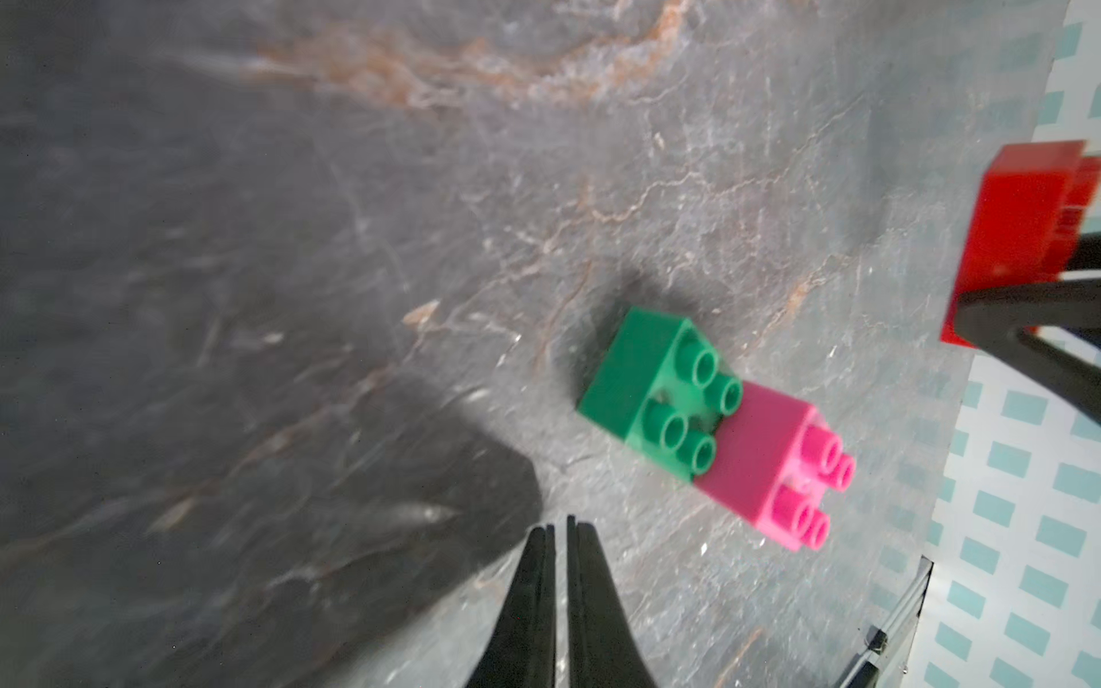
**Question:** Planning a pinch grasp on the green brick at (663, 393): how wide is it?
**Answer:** 3.6 cm

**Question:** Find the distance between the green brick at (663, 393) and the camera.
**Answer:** 9.3 cm

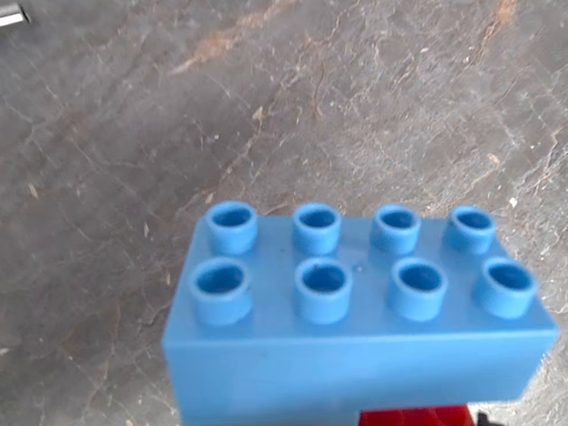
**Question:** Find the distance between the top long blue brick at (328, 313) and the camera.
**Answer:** 6.2 cm

